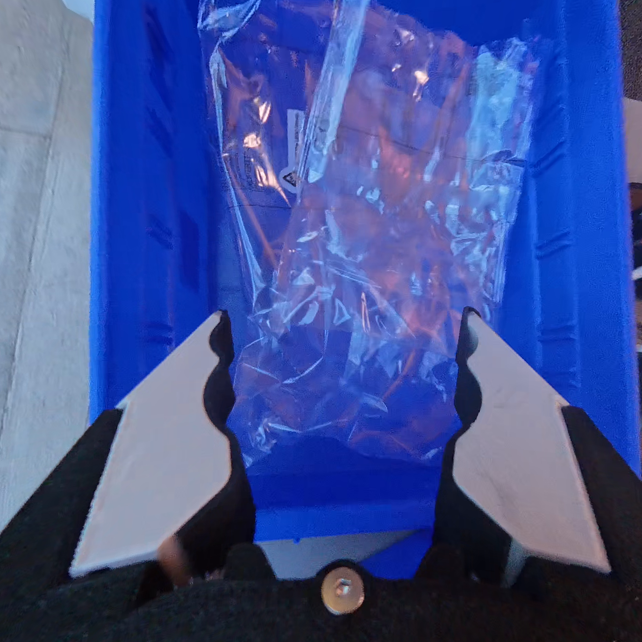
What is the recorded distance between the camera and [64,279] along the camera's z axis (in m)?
0.969

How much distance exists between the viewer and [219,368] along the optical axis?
10.3cm

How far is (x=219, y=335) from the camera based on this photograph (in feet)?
0.396

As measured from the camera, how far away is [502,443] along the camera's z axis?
7.5cm

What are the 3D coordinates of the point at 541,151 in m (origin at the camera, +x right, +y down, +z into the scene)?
(0.123, -0.092, 0.206)

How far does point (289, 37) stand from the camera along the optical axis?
230 mm

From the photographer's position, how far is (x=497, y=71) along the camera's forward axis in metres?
0.206

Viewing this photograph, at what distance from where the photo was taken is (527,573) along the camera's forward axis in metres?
0.055

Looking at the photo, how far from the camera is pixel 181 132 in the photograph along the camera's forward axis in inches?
8.40

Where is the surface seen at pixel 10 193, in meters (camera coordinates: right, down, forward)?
(-0.726, -0.290, 0.994)

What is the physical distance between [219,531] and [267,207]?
0.619 ft

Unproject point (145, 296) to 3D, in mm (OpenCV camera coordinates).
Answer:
(-73, -9, 169)

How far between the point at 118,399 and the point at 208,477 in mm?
92

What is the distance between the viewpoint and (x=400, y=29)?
8.21 inches
